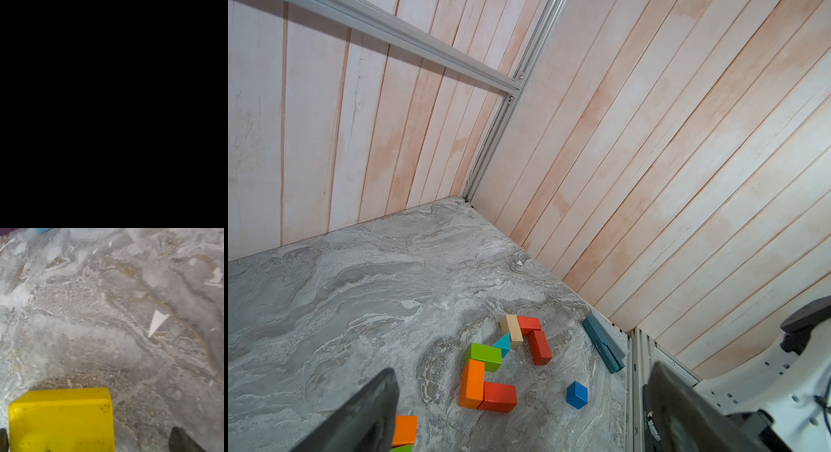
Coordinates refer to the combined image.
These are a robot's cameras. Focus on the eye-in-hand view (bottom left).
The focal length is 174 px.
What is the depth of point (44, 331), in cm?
12.5
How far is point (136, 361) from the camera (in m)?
0.12
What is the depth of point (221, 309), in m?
0.12
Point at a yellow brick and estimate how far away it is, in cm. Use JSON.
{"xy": [61, 421], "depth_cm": 9.1}
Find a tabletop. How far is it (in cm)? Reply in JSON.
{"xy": [94, 307], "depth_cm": 12.4}
